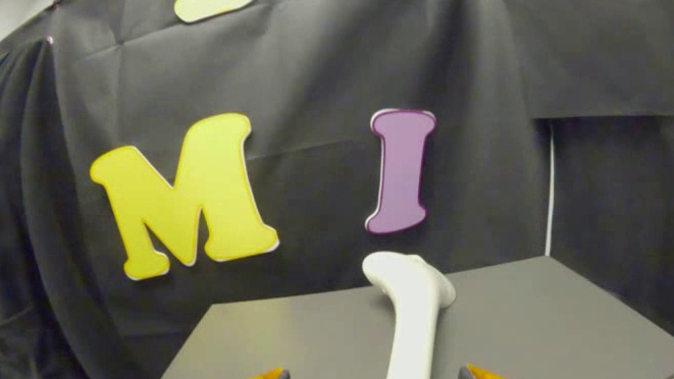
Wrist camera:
Report the depth value at the garment steamer located at (x=408, y=352). about 21.4 centimeters
Please report the distance between the lens and the tabletop located at (x=532, y=331). about 25.5 centimeters
Find the depth of the spot at pixel (x=239, y=237). about 62.2 centimeters
distance camera the spot at pixel (x=170, y=303) about 60.6 centimeters
Quick one: depth of the spot at pixel (x=585, y=148)? about 52.9 centimeters
distance camera the spot at pixel (x=143, y=176) about 56.2 centimeters
Is the spot at pixel (x=197, y=99) in excess of 90 centimeters from the lens? no
